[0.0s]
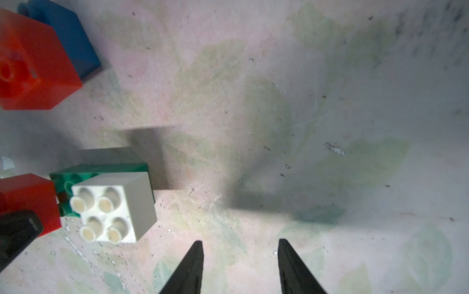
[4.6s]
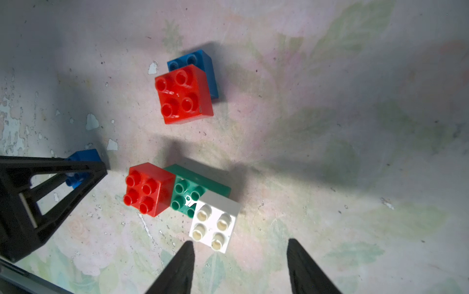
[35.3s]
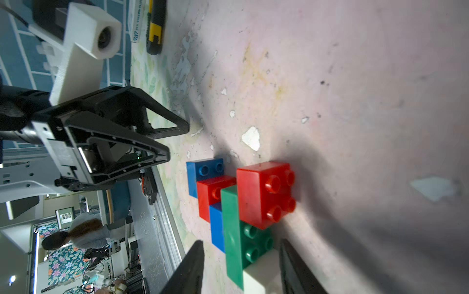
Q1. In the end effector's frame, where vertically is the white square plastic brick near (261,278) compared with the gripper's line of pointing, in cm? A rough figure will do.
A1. 2 cm down

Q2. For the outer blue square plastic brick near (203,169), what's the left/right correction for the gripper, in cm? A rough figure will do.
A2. 3 cm left

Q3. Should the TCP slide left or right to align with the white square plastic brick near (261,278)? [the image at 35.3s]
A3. right

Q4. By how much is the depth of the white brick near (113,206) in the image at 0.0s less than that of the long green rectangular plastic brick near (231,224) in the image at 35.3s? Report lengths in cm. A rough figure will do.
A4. 3 cm

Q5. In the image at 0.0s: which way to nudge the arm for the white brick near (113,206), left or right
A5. left

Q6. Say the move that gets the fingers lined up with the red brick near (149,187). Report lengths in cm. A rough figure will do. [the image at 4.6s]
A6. 7 cm left, 0 cm up

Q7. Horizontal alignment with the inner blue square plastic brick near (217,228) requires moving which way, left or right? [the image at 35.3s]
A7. left

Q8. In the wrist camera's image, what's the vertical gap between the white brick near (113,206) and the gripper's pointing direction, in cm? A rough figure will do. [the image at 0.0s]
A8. 3 cm up

